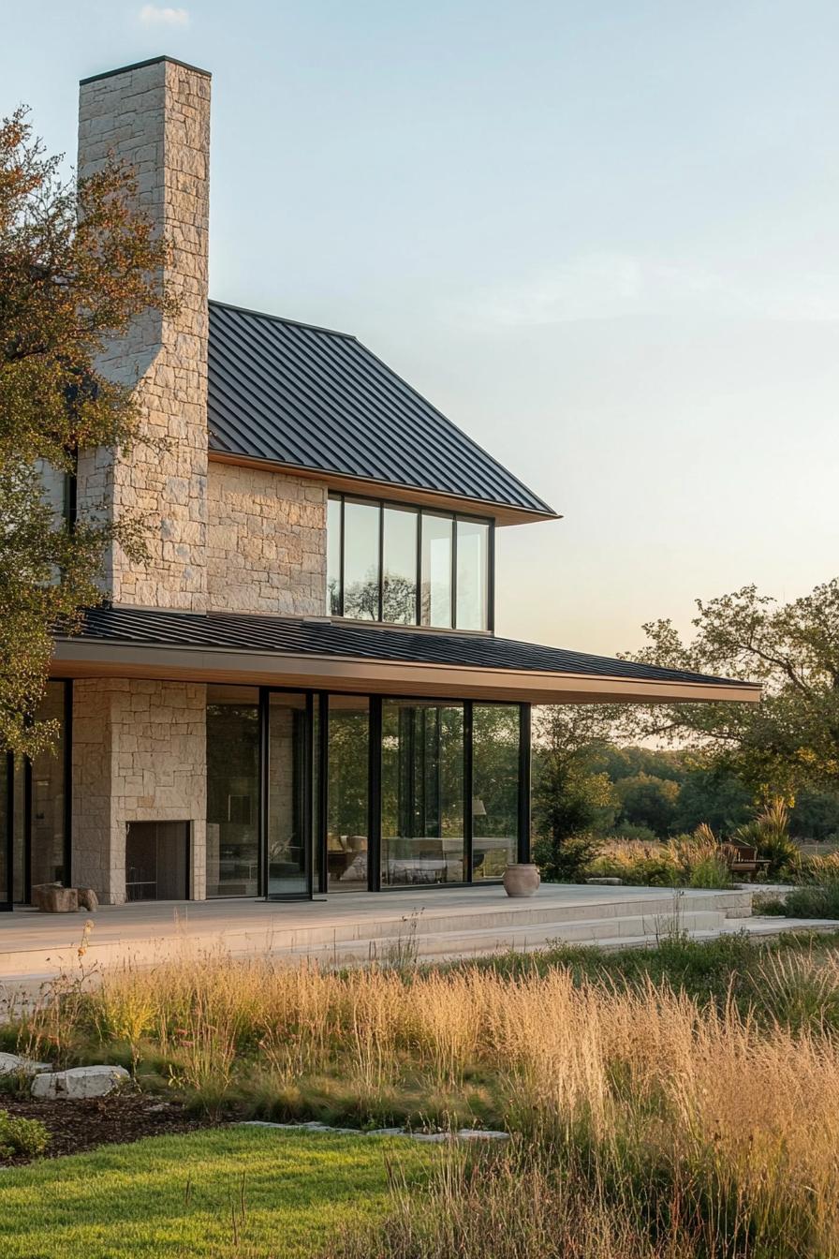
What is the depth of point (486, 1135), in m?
6.85
